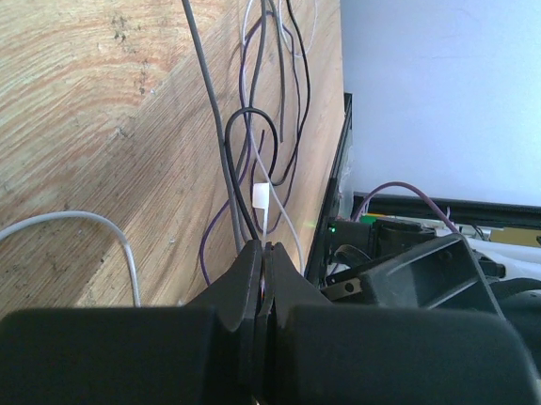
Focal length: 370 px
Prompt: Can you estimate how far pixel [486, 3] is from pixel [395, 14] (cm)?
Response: 12 cm.

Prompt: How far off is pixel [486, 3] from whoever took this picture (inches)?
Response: 21 in.

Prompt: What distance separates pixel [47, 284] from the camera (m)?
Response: 0.11 m.

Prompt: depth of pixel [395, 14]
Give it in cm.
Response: 58 cm.

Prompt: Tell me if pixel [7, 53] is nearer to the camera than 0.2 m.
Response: Yes.

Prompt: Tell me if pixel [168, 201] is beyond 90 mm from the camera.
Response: Yes.

